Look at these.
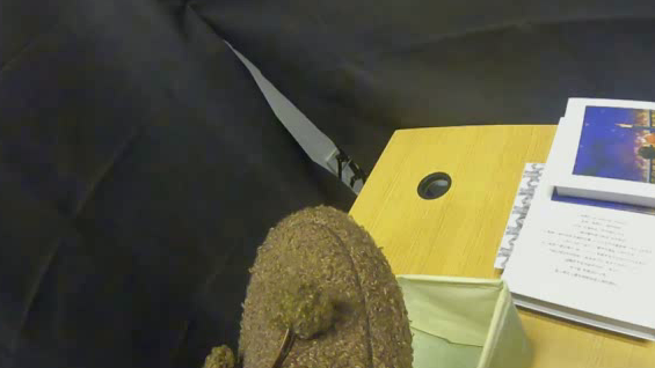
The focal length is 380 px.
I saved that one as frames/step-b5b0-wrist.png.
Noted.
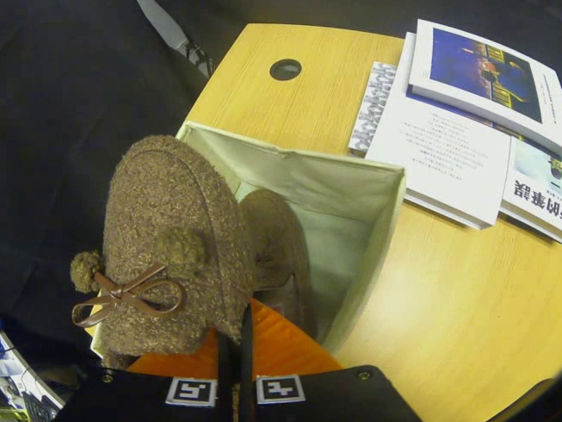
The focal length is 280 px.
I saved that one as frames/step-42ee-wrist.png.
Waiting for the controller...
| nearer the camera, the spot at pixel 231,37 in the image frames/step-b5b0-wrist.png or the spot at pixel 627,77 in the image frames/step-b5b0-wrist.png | The spot at pixel 627,77 in the image frames/step-b5b0-wrist.png |
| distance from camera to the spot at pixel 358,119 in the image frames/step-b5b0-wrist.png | 842 mm |
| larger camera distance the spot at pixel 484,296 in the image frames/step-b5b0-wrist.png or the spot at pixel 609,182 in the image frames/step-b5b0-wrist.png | The spot at pixel 609,182 in the image frames/step-b5b0-wrist.png |
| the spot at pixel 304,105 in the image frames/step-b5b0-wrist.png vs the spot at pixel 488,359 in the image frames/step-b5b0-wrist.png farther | The spot at pixel 304,105 in the image frames/step-b5b0-wrist.png |
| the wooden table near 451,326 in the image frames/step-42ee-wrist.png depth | 277 mm |
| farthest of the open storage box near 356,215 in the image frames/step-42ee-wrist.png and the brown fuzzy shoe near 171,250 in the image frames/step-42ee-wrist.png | The open storage box |
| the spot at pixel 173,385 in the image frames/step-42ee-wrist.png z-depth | 62 mm |
